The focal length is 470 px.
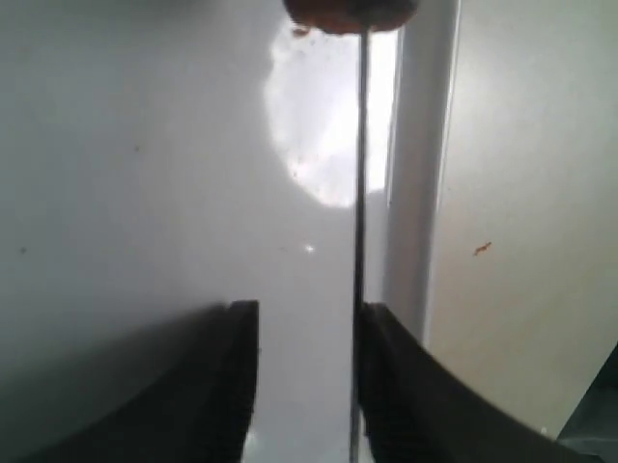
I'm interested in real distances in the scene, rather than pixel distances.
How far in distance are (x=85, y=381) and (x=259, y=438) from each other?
2.42 inches

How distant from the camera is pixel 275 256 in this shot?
13.1cm

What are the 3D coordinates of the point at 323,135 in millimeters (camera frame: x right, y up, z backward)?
(5, 21, -136)

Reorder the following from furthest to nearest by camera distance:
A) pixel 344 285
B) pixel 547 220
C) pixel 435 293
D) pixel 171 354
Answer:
1. pixel 547 220
2. pixel 435 293
3. pixel 344 285
4. pixel 171 354

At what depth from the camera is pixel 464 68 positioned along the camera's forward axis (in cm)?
18.9

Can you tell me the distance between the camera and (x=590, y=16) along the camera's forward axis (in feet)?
0.939

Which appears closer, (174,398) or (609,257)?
(174,398)

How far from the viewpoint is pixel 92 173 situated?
0.301 feet

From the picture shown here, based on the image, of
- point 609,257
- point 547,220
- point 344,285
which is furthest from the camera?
point 609,257

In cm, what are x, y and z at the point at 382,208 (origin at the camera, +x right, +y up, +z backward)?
(2.6, 0.0, -16.4)

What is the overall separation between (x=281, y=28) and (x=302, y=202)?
0.152 ft

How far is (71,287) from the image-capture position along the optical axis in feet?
0.305

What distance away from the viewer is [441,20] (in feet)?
0.530

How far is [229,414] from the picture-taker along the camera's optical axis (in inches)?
3.25

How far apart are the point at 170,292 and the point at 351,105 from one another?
0.075 meters

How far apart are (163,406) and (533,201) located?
0.829 feet

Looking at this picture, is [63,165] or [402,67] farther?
[402,67]

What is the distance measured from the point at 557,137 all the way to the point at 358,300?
19.3 cm

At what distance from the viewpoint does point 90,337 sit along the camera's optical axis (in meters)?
0.098

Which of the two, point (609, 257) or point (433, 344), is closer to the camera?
point (433, 344)

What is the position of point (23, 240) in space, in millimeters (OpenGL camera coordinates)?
(-50, -5, -85)

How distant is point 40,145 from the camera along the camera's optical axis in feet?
0.277
